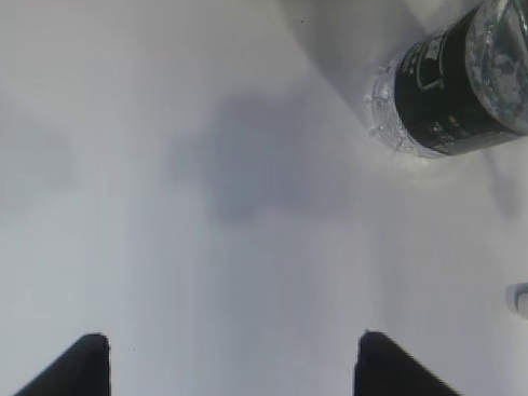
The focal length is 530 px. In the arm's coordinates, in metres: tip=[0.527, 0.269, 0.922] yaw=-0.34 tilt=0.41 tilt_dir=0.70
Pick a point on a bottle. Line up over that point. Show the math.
Bottle: at (484, 84)
Spot straight below the gripper: (166, 287)
Offset right in the image: about 0.110 m
Offset up in the image: about 0.087 m
Image right, in the arm's axes = (cos(yaw), sin(yaw)) = (cos(-0.34), sin(-0.34)) = (0.943, -0.333)
Image up, in the arm's axes = (-sin(yaw), cos(yaw)) = (0.333, 0.943)
Move = offset right * image right + offset up * image up = 0.110 * (0.943, -0.333) + 0.087 * (0.333, 0.943) = (0.133, 0.045) m
New position = tip + move = (0.527, 0.269) + (0.133, 0.045) = (0.660, 0.314) m
Distance to move = sqrt(0.133^2 + 0.045^2) = 0.140 m
Lined up to begin with (within 0.02 m)? 0.140 >= 0.02, so no
